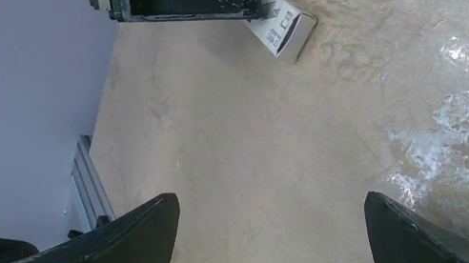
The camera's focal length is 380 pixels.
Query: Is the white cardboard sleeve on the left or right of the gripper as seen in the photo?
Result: right
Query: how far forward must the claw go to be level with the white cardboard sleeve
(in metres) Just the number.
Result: 0.123
